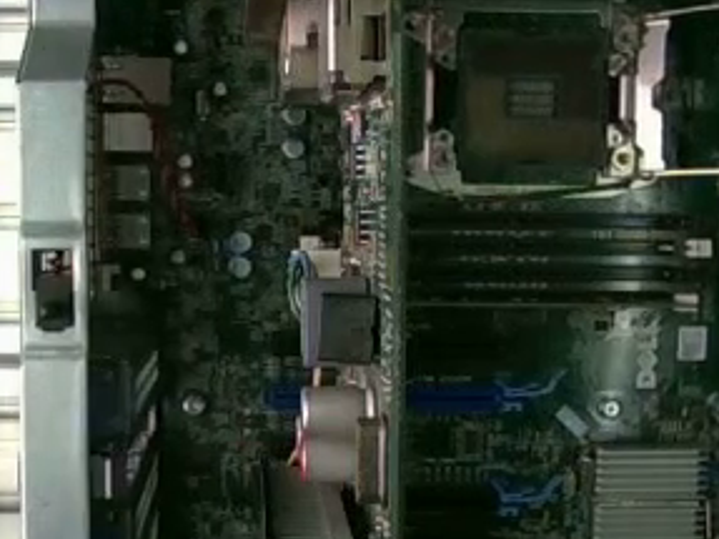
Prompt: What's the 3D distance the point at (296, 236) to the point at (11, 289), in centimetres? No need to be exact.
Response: ~12 cm.

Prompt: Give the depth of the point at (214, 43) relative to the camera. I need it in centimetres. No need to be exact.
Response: ~38 cm.

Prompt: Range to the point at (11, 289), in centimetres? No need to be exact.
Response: ~39 cm.

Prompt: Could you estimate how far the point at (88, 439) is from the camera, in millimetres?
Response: ~234 mm.

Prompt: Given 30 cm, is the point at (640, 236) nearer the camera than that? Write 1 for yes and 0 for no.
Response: 0

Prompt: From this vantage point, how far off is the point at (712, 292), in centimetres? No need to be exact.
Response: ~41 cm.

